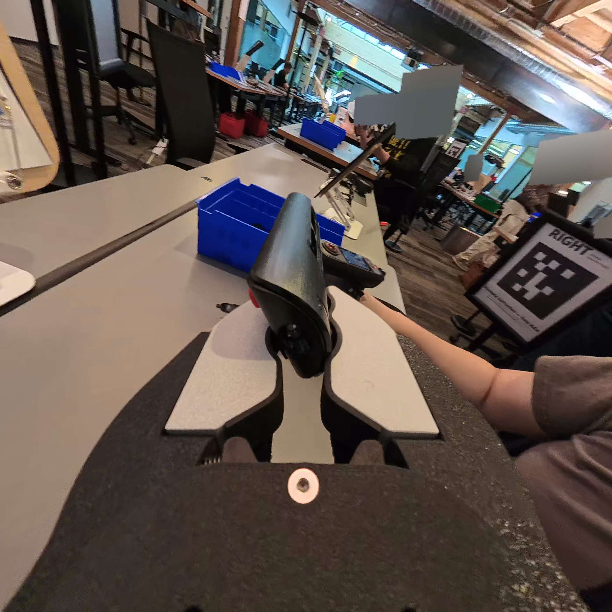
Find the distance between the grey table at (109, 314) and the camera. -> 33 cm
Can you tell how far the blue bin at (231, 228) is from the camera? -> 45 cm
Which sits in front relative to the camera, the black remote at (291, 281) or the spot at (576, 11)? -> The black remote at (291, 281)
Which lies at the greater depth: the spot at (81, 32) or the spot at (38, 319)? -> The spot at (81, 32)
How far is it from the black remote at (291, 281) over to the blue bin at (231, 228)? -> 41 cm
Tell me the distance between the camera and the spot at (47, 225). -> 40 cm
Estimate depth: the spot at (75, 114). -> 184 cm
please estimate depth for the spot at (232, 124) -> 383 cm
